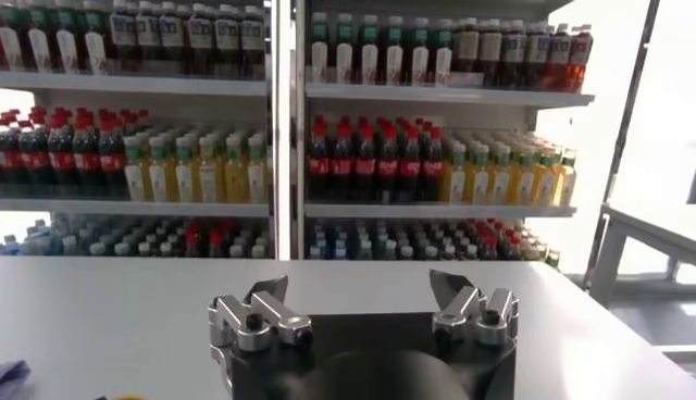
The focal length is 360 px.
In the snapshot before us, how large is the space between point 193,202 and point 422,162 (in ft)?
2.353

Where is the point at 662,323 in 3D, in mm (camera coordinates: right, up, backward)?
(1544, -591, -1779)

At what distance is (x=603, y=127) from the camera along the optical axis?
1601 mm

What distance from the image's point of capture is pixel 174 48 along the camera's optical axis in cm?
102.1

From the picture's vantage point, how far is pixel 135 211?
3.533 ft

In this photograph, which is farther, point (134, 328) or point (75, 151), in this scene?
point (75, 151)

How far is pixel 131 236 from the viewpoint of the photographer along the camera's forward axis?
1196 millimetres

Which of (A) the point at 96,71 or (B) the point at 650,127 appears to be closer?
(A) the point at 96,71

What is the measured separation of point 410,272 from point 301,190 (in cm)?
56.6

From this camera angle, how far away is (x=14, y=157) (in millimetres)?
1039

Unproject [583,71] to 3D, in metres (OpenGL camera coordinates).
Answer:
(0.707, 0.407, -1.094)

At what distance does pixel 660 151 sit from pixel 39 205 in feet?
8.366

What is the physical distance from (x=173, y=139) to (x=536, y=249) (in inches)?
48.29

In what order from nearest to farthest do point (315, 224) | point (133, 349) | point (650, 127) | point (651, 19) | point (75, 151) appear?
point (133, 349), point (651, 19), point (75, 151), point (315, 224), point (650, 127)

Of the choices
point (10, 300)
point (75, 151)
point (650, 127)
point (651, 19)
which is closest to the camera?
point (10, 300)

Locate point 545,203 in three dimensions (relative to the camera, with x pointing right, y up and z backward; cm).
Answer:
(62.6, 0.2, -116.3)

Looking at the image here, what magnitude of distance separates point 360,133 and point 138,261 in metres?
0.724

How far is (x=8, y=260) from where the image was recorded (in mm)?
557

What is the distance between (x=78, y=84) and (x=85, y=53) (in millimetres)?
89

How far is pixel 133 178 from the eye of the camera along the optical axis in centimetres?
107.3

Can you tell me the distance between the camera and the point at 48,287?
19.25 inches

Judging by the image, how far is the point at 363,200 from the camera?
1.140m

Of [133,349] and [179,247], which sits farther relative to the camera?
[179,247]
